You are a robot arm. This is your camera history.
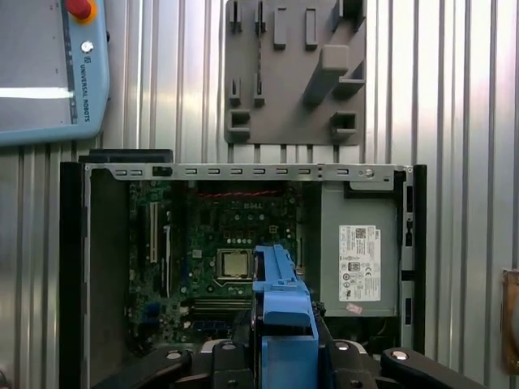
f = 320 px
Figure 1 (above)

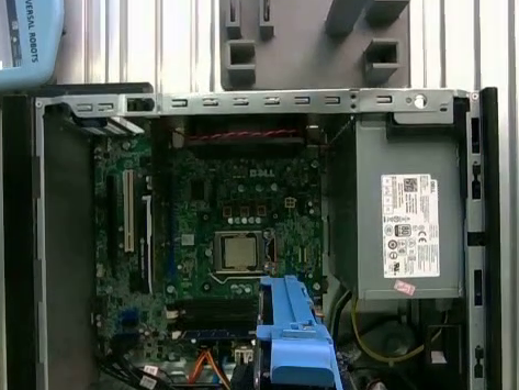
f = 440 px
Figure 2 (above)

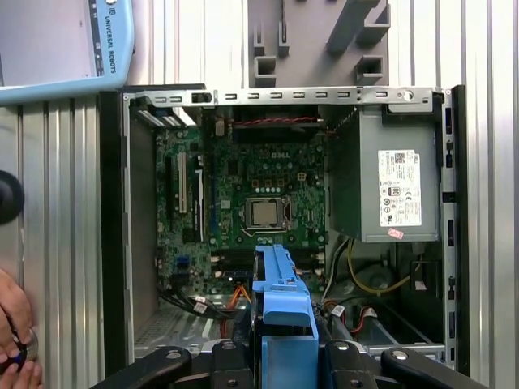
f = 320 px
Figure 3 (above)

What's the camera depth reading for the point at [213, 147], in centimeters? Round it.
46 cm

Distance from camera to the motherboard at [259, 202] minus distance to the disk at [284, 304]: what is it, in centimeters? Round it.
33 cm

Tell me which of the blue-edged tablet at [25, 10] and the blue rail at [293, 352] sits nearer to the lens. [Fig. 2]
the blue rail

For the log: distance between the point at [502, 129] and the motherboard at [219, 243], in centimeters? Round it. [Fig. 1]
46 cm

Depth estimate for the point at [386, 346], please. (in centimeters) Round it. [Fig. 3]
32 cm

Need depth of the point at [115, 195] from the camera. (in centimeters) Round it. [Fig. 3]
31 cm

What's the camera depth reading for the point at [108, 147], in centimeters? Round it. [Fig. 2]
47 cm

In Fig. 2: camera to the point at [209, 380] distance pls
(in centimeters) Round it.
42 cm

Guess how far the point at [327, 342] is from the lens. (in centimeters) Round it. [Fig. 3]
12 cm

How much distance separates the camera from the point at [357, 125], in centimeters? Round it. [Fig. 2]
33 cm

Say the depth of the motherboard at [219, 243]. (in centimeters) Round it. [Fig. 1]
46 cm

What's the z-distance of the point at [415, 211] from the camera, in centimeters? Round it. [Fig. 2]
32 cm

